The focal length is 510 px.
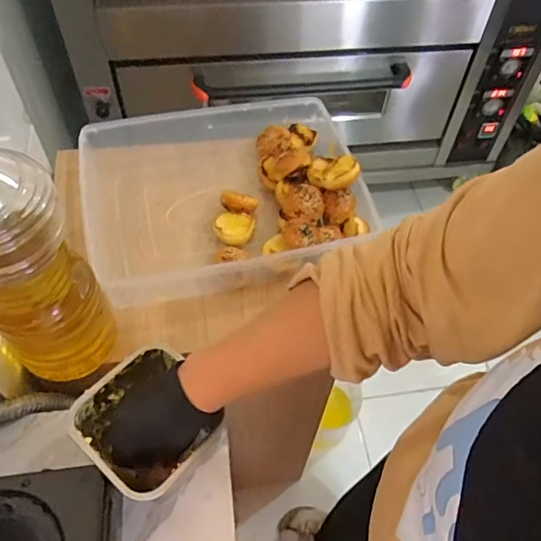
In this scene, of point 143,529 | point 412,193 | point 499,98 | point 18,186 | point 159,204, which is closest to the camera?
point 18,186

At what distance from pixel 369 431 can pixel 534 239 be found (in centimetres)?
100.6

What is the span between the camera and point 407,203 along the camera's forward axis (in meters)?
1.710

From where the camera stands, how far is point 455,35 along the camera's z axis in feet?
3.928

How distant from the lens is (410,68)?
49.31 inches

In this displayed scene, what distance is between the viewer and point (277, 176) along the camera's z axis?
708 mm

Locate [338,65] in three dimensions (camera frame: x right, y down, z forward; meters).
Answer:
(0.165, -0.494, 1.229)

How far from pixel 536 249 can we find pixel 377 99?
115.1cm

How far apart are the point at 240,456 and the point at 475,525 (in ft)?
3.183

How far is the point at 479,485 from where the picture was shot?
0.703 ft

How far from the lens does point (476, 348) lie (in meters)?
0.316

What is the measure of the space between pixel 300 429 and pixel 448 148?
2.974 feet

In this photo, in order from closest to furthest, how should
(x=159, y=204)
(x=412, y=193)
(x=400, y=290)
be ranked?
(x=400, y=290), (x=159, y=204), (x=412, y=193)

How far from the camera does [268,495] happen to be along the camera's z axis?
112.7cm

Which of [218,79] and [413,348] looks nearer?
[413,348]

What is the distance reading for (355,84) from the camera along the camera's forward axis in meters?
1.258

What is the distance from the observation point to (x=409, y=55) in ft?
4.044

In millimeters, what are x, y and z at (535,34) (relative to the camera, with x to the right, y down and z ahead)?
(624, -556, 1191)

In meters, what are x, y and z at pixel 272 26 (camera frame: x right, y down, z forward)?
(0.005, -0.578, 1.215)

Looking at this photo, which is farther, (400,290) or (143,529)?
(143,529)

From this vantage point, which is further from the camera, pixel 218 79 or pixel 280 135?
pixel 218 79

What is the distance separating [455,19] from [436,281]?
3.490ft

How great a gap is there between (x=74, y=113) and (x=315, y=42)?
0.618 meters
